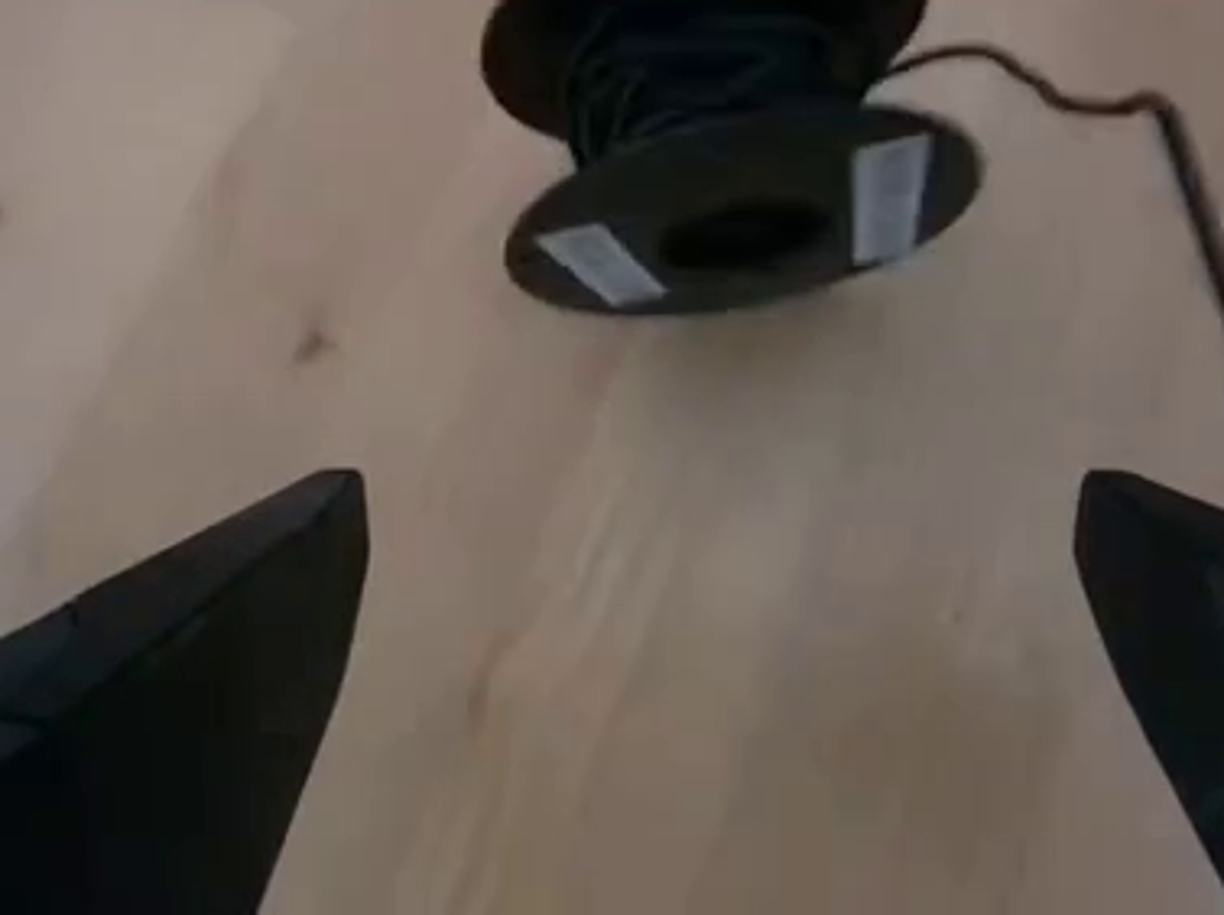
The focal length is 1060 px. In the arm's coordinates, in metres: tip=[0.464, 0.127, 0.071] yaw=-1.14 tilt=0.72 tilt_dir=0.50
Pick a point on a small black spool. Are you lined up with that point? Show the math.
Small black spool: at (722, 108)
Going straight down, the gripper lands at: (716, 603)
Error right in the image: about 0.001 m
Error up in the image: about 0.055 m
Image right, in the arm's axes = (cos(yaw), sin(yaw)) = (cos(-1.14), sin(-1.14)) = (0.418, -0.909)
Image up, in the arm's axes = (-sin(yaw), cos(yaw)) = (0.909, 0.418)
Move = error right * image right + error up * image up = 0.001 * (0.418, -0.909) + 0.055 * (0.909, 0.418) = (0.050, 0.022) m
Target = tip + move = (0.464, 0.127) + (0.050, 0.022) = (0.514, 0.149) m
Length of the move = sqrt(0.050^2 + 0.022^2) = 0.055 m
Lined up (within 0.02 m)? 0.055 >= 0.02, so no
